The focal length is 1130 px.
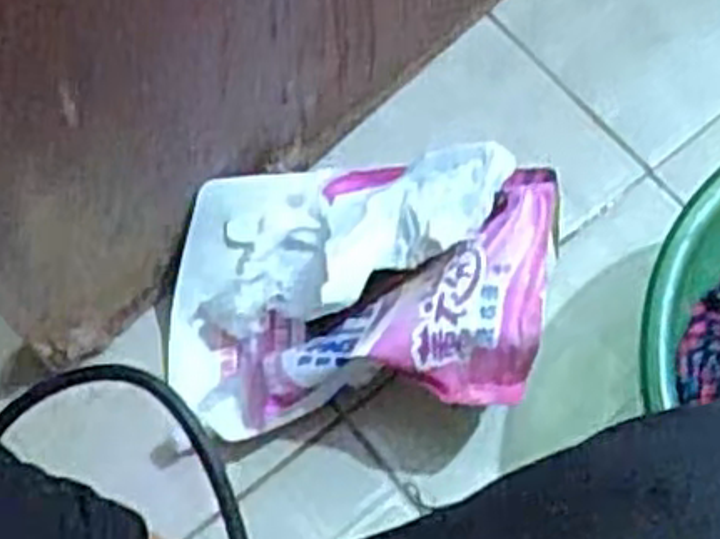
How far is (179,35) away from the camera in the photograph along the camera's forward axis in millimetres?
588

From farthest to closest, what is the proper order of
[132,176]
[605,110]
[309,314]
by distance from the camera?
[605,110], [309,314], [132,176]

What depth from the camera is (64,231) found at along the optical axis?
0.67 m

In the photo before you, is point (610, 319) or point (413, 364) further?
point (610, 319)

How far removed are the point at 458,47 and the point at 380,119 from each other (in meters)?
0.09

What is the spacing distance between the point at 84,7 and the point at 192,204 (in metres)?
0.28

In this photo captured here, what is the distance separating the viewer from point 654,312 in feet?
2.25

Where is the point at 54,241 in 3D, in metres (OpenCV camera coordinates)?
(-0.176, -0.017, 0.663)

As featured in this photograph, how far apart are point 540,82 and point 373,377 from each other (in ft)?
0.86

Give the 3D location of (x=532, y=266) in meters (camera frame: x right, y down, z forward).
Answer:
(0.110, -0.002, 0.717)

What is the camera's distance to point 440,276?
0.72 metres

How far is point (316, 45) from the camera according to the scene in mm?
751

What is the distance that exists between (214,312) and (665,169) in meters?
0.36

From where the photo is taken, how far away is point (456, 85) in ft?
2.78

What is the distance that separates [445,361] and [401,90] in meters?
0.25

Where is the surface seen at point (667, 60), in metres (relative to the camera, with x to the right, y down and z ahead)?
(0.243, -0.165, 0.878)

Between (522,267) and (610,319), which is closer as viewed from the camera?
(522,267)

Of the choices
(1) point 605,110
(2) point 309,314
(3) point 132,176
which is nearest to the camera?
(3) point 132,176

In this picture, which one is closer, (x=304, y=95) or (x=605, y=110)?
(x=304, y=95)

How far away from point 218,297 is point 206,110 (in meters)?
0.16

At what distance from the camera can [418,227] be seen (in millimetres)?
739

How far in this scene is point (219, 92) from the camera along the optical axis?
67.1 centimetres

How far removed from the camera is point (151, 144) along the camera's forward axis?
2.166 feet
